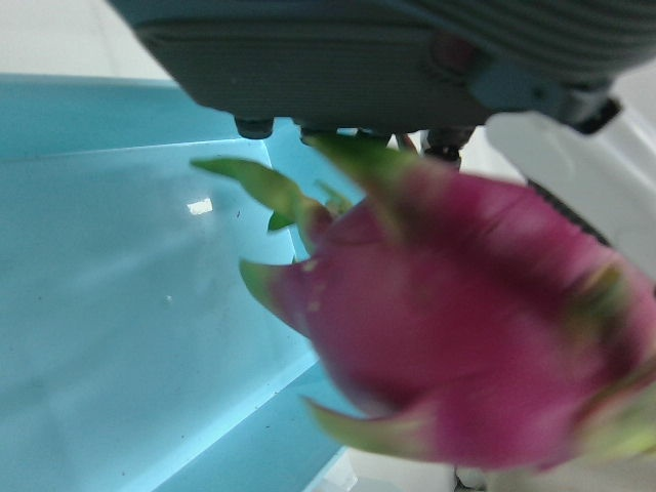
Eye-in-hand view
Q: What distance is the spot at pixel column 406, row 283 from the camera at? Answer in centimetres. Round it.
A: approximately 13 centimetres
Q: Who's farther from the camera here, the spot at pixel column 576, row 305 or the spot at pixel column 85, row 413?
A: the spot at pixel column 85, row 413
Q: What distance is the spot at pixel column 120, row 425 from the camera at? Answer in centimetres. Round it.
A: approximately 31 centimetres
Q: Please report the distance between the lens and the spot at pixel column 9, row 412. Answer in centimetres. Round it.
A: approximately 26 centimetres
